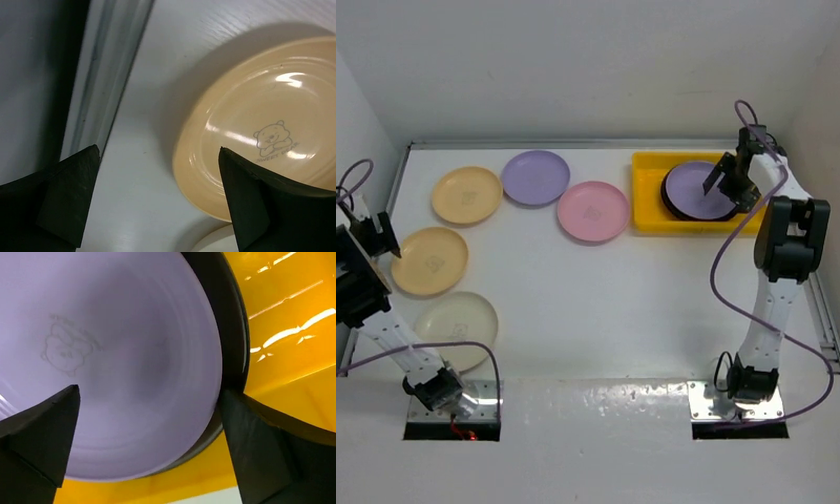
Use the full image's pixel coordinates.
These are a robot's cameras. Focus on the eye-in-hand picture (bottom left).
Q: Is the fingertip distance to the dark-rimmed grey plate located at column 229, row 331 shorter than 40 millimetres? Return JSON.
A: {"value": false}
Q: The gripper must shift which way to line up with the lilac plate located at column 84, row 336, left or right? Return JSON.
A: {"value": "left"}
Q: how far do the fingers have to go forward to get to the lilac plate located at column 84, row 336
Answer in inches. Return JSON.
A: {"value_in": 1.1}
